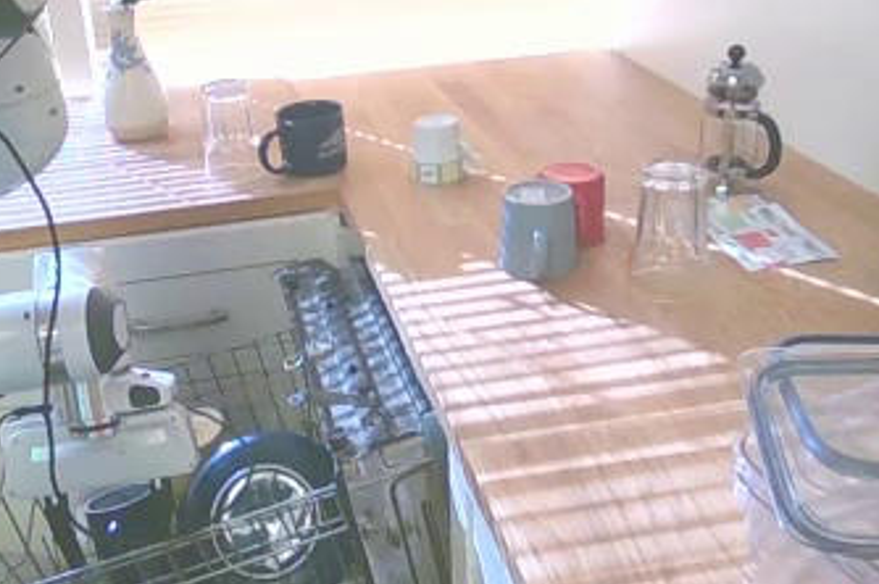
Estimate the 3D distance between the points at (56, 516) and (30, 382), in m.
0.20
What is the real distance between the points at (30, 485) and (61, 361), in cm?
19.8
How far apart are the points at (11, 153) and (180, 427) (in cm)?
37.0
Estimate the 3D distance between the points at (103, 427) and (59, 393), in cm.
6.3
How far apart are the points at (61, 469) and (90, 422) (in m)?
0.06
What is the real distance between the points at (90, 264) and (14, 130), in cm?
24.5
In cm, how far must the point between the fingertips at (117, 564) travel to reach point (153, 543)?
5.0
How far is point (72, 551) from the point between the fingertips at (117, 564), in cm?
5.0
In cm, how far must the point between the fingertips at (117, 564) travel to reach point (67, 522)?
7.2
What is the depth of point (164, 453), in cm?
108.4
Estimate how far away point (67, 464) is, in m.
1.08
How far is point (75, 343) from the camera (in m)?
0.95
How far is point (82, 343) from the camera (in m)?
0.96
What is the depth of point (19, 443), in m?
1.07
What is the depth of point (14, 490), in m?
1.07
